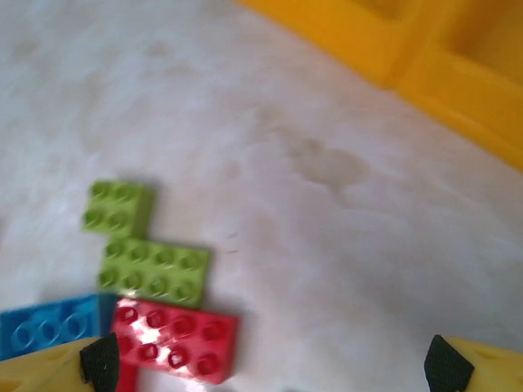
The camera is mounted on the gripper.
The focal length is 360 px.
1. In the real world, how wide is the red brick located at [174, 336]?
33 mm
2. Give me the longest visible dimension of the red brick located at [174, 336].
66 mm
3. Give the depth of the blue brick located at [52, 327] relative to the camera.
195 mm
